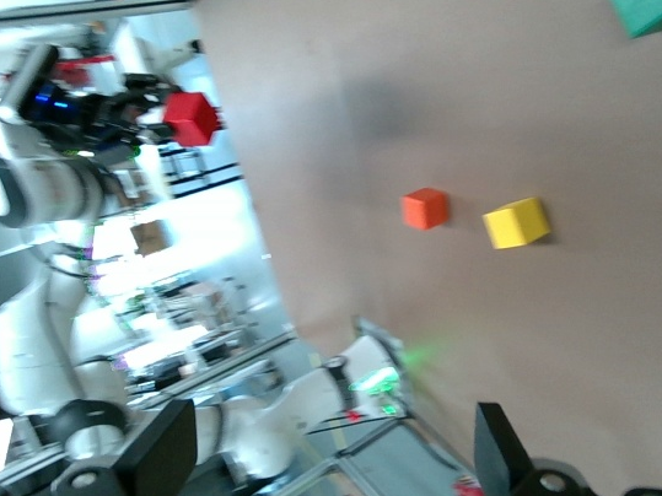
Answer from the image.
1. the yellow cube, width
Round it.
Roughly 3 inches
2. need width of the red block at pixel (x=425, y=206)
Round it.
Roughly 3 inches
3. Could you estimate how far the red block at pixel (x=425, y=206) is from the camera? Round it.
Roughly 29 inches
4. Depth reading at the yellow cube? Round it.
Roughly 23 inches
